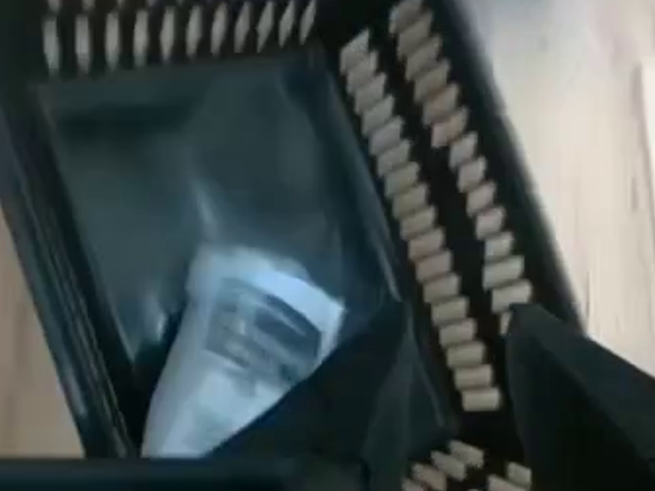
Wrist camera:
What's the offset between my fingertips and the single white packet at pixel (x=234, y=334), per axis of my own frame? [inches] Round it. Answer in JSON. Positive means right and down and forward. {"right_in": -2, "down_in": 1, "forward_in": 2}
